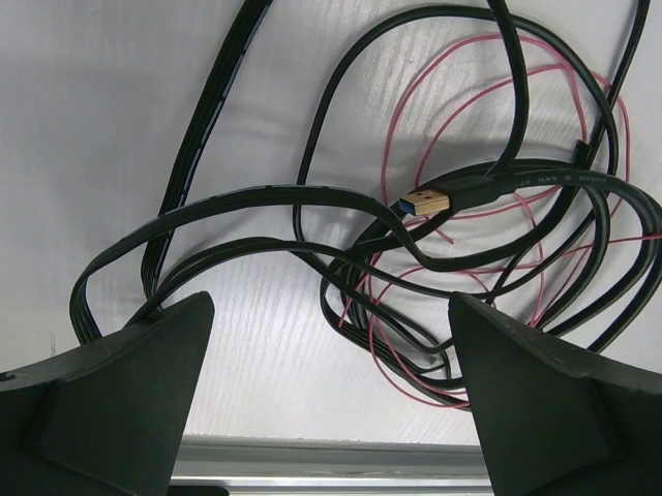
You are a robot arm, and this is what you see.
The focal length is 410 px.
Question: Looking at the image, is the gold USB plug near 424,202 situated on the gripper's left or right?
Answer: Hmm, right.

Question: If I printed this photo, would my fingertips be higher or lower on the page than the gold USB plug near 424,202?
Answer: In the photo, the fingertips appear lower than the gold USB plug near 424,202.

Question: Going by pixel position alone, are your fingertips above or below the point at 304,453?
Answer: The fingertips appear above the point at 304,453 in the photo.

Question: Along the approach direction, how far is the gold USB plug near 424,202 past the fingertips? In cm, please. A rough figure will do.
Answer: I'd say 2 cm.

